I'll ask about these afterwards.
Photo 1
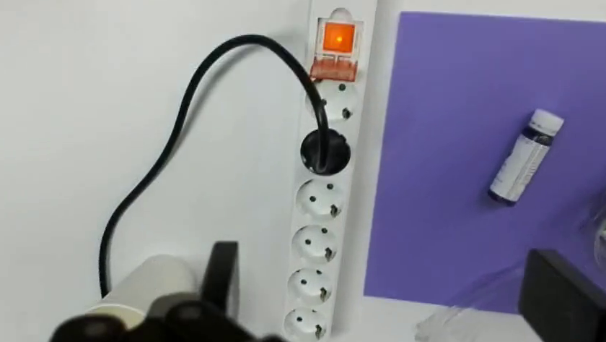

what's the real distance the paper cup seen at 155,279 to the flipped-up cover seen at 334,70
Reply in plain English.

The flipped-up cover seen at 334,70 lies at a distance from the paper cup seen at 155,279 of about 24.1 centimetres.

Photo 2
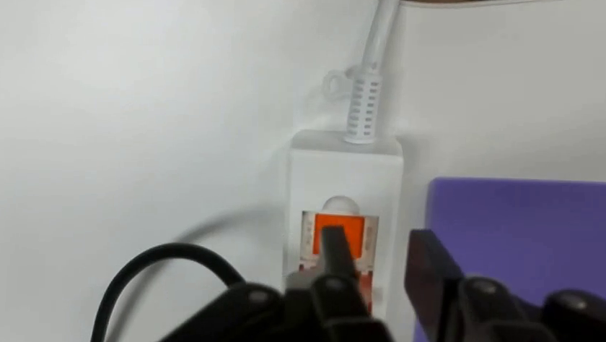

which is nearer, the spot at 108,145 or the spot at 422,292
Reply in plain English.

In the comparison between the spot at 108,145 and the spot at 422,292, the closer to the camera is the spot at 422,292.

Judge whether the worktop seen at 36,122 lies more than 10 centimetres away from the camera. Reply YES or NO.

YES

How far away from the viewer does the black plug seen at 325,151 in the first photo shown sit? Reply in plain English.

In camera coordinates, the black plug seen at 325,151 in the first photo shown has a depth of 41.1 centimetres.

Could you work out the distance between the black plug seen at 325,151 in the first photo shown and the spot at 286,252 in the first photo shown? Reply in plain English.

The distance of the black plug seen at 325,151 in the first photo shown from the spot at 286,252 in the first photo shown is about 13.5 centimetres.

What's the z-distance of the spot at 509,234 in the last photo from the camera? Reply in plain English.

The spot at 509,234 in the last photo has a depth from the camera of 26.3 centimetres.

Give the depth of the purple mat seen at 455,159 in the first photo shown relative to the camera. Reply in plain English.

The range from the camera to the purple mat seen at 455,159 in the first photo shown is 45.3 centimetres.

